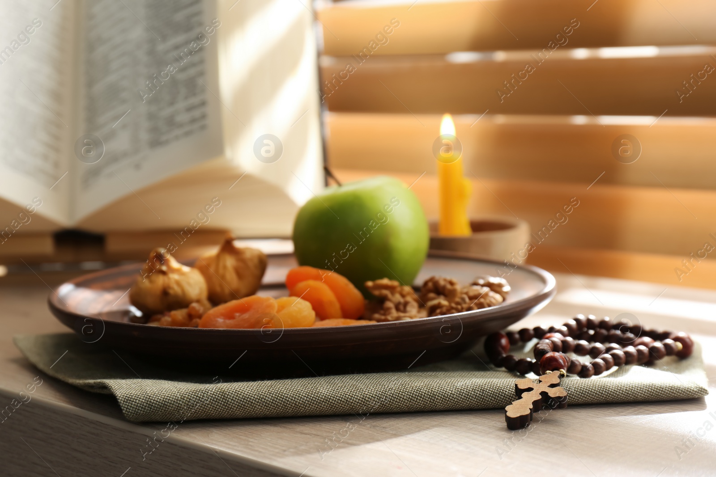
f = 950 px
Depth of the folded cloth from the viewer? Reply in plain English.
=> The depth of the folded cloth is 17.1in.
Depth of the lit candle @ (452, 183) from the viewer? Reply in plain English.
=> The depth of the lit candle @ (452, 183) is 26.0in.
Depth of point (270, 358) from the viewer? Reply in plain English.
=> The depth of point (270, 358) is 17.6in.
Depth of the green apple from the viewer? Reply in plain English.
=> The depth of the green apple is 22.1in.
